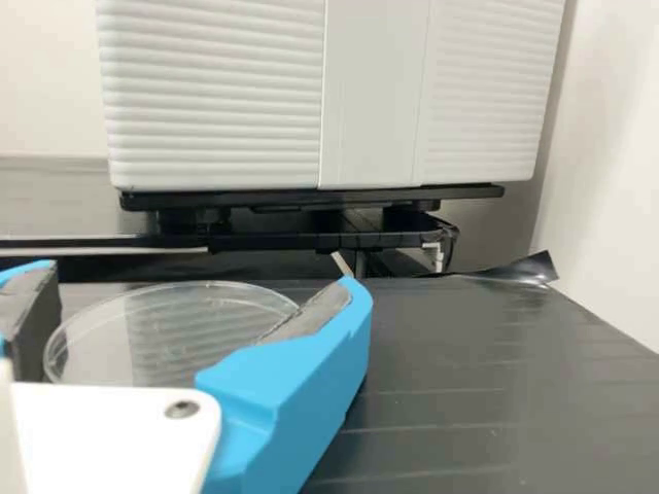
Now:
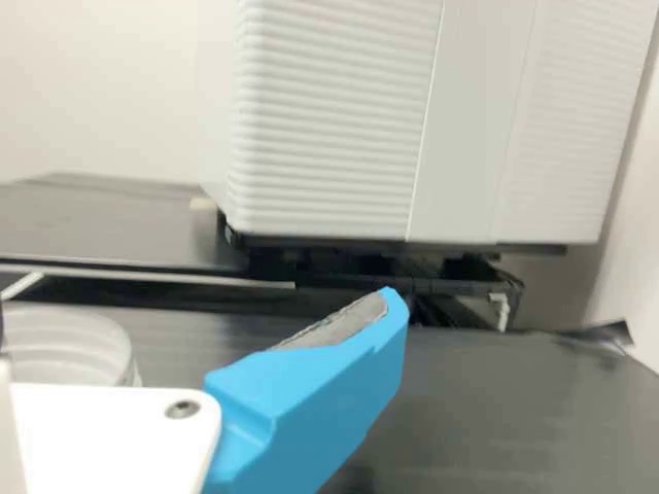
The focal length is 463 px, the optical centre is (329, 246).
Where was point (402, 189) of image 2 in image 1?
[307, 130]
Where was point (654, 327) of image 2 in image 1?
[594, 265]
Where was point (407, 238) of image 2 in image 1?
[319, 186]
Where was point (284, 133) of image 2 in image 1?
[158, 68]
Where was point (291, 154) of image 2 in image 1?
[171, 94]
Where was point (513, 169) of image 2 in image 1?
[430, 101]
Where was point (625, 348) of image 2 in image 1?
[550, 284]
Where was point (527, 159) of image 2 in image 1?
[445, 88]
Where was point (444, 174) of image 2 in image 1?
[353, 110]
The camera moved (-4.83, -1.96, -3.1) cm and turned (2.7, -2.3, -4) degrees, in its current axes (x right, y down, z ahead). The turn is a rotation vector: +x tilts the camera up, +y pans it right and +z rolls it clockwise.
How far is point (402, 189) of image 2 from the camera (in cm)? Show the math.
Same point in image 1: (307, 130)
Lens distortion: small
Corrected for the turn = (307, 130) rotated by (-2.7, 2.3, 4) degrees = (333, 152)
Disparity in x = 333 − 402 = -69 px
Pixels from centre = 333 − 329 = 4 px
Depth = (focal length × move right − pixels from centre × move ahead) / disparity = (463 × (-4.83) − 4 × (-3.1)) / (-69) = (-2236.29 − (-12.4)) / (-69) = -2223.89 / (-69) = 32.2 cm
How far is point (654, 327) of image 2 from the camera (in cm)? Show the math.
Same point in image 1: (594, 265)
Lens distortion: small
Corrected for the turn = (594, 265) rotated by (-2.7, 2.3, 4) degrees = (618, 307)
Disparity in x = 618 − 654 = -36 px
Pixels from centre = 618 − 329 = 289 px
Depth = (focal length × move right − pixels from centre × move ahead) / disparity = (463 × (-4.83) − 289 × (-3.1)) / (-36) = (-2236.29 − (-895.9)) / (-36) = -1340.39 / (-36) = 37.2 cm
